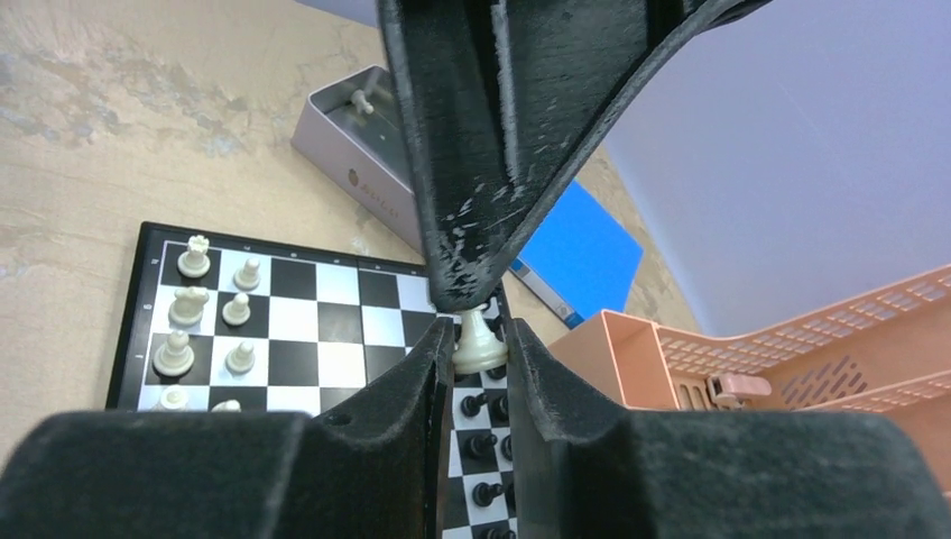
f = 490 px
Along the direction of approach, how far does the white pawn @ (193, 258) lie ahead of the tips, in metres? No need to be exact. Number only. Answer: 0.12
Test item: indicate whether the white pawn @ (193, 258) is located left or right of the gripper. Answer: left
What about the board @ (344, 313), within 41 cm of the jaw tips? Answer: Yes
